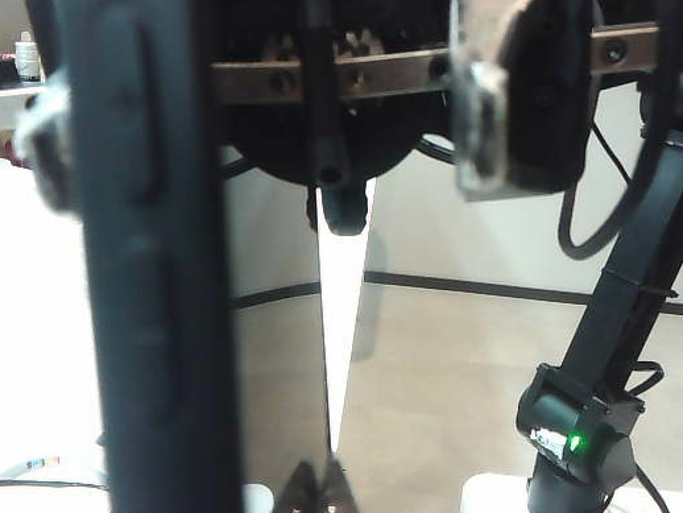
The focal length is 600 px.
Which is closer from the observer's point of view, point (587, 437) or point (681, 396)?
point (587, 437)

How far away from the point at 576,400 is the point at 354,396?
145.2 cm

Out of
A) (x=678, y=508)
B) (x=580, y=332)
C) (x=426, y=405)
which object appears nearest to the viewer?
(x=580, y=332)

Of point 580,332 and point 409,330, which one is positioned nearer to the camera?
point 580,332

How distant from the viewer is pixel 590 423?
0.435 meters

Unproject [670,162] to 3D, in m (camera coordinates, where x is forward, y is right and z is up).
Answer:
(0.402, 0.223, 0.063)

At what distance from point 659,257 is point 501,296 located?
2.181 meters

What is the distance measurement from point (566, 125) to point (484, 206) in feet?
7.545

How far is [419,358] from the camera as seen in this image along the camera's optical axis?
6.789 ft

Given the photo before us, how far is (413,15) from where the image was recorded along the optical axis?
13.7cm

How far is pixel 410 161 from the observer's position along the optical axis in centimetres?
232.6

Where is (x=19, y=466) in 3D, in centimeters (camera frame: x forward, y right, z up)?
(52.6, -27.7, -18.0)

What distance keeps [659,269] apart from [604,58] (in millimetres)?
315

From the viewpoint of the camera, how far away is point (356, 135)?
15.4 centimetres

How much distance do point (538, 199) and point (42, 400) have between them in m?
2.054

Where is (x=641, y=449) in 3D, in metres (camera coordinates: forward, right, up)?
(1.666, 0.834, -0.535)

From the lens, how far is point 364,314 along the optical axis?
7.588 feet

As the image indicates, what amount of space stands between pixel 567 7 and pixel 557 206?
92.49 inches

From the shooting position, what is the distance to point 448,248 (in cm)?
246.6

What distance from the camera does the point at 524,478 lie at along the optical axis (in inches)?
22.05

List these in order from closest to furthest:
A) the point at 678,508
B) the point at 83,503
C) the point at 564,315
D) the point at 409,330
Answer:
1. the point at 83,503
2. the point at 678,508
3. the point at 409,330
4. the point at 564,315

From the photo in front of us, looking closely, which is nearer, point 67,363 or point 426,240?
point 67,363

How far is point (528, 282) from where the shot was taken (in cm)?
248.8
